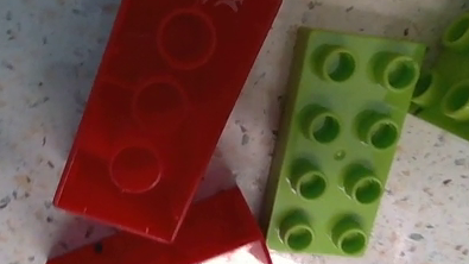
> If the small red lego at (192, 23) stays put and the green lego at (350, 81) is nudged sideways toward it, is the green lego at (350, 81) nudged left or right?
left
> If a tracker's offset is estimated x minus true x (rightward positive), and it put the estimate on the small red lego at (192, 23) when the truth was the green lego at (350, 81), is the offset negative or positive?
negative
